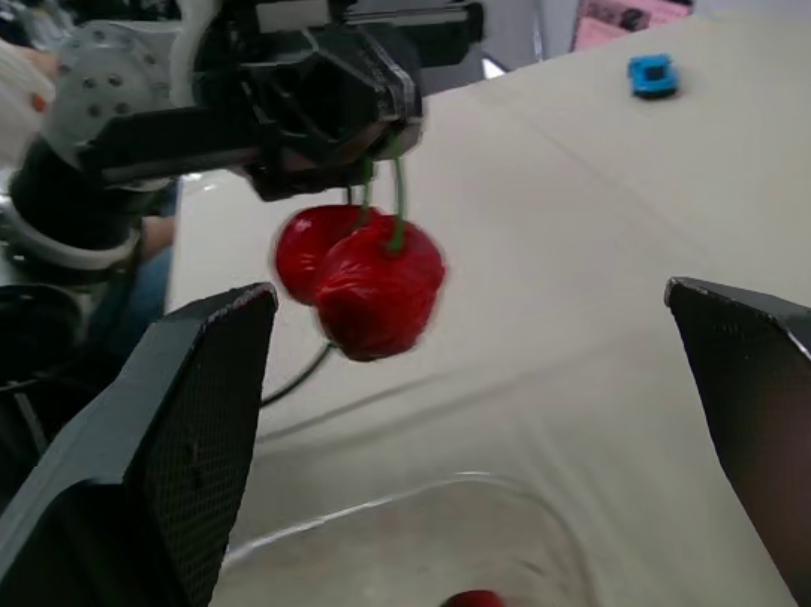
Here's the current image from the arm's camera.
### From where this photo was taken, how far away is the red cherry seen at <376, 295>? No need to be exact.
I'd say 11 centimetres.

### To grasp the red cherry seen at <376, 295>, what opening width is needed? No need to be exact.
3 centimetres, roughly.

